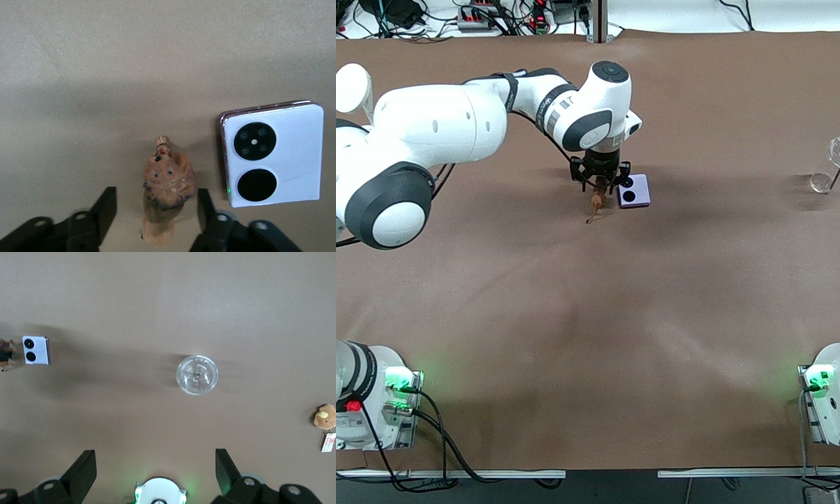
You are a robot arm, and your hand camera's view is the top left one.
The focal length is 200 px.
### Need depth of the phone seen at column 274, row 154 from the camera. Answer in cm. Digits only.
15.7

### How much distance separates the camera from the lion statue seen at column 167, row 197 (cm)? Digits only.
10.7

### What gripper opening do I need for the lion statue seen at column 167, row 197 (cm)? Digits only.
2.9

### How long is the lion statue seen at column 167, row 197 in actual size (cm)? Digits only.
7.7

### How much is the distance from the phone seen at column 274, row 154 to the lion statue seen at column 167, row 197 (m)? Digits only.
0.097

